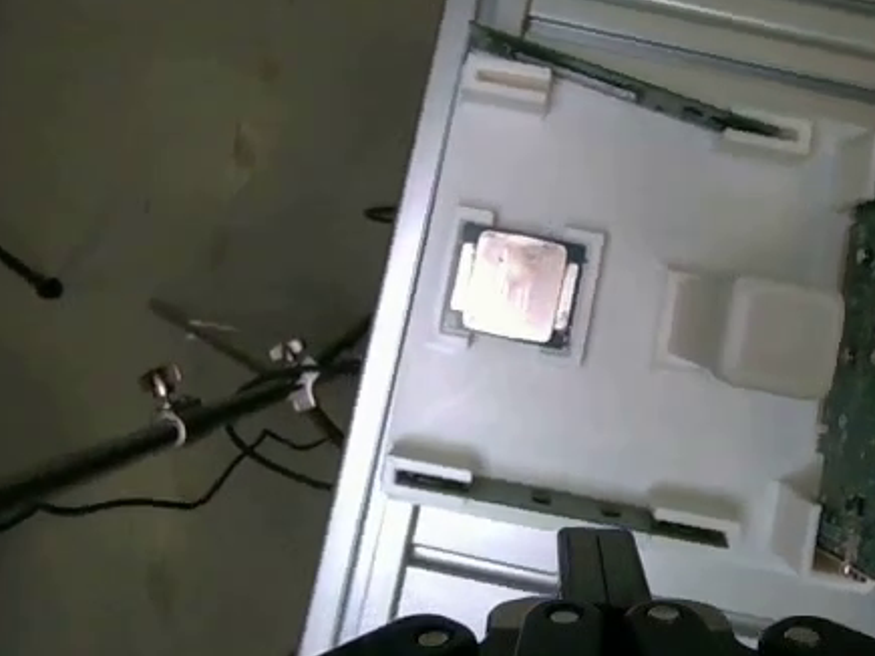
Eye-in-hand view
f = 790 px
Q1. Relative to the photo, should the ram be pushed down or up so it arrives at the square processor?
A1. up

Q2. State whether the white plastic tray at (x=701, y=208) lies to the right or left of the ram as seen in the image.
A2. right

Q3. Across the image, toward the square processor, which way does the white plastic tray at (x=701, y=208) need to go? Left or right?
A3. left

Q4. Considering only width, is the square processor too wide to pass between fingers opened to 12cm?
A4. no

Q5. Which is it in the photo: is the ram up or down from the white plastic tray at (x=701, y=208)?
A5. down

